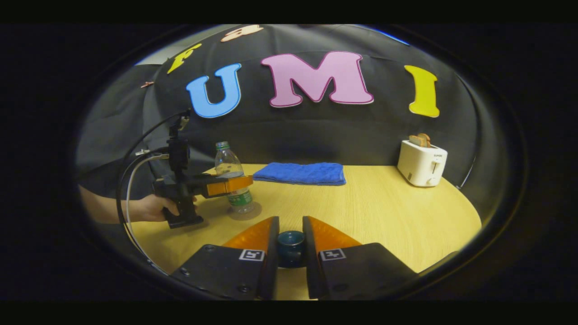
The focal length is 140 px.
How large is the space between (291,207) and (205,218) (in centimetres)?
26.2

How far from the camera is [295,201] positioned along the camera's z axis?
1.280 feet

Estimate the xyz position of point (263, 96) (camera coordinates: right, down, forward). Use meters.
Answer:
(-0.096, -0.323, 0.419)

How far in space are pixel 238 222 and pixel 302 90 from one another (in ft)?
1.634

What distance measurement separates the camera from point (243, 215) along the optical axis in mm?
343

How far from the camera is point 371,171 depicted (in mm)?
496

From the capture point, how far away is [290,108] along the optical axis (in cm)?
44.4

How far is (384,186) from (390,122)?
28.0cm

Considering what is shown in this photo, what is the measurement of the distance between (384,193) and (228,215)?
0.479 meters

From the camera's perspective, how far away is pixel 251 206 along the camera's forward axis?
34.4 cm

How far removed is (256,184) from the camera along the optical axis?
1.686 feet

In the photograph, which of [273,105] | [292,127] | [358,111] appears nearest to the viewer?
[358,111]

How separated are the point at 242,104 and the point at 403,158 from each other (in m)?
0.686

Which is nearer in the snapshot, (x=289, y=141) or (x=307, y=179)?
(x=307, y=179)

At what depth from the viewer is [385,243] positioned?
7.30 inches

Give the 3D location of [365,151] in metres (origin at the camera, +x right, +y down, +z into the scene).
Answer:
(0.319, -0.102, 0.500)

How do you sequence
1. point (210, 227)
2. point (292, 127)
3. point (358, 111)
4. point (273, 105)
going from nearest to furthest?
point (210, 227) < point (358, 111) < point (273, 105) < point (292, 127)

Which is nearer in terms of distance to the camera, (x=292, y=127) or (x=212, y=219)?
(x=212, y=219)

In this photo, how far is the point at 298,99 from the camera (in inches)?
16.08

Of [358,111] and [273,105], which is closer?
[358,111]

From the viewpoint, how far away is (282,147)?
0.588 metres

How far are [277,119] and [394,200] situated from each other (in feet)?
1.718

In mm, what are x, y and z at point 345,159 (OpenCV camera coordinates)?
(242, -68, 557)
